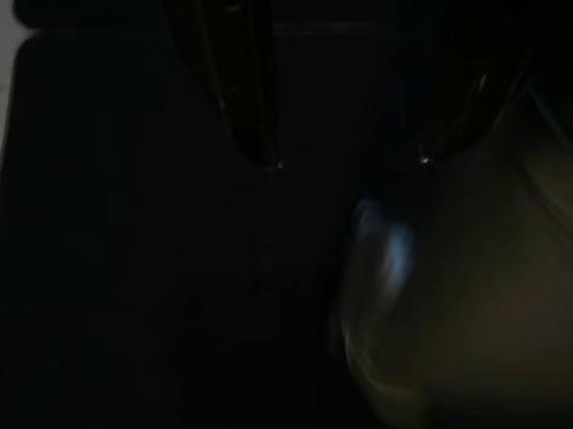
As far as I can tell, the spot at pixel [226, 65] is 75 millimeters from the camera.
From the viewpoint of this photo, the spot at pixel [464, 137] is 91 millimeters away.
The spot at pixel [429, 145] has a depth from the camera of 102 millimeters.
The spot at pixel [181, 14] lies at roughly 69 millimeters from the camera.
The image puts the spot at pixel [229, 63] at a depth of 75 millimeters.
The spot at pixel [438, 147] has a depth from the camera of 98 millimeters.
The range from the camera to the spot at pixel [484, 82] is 79 millimeters.
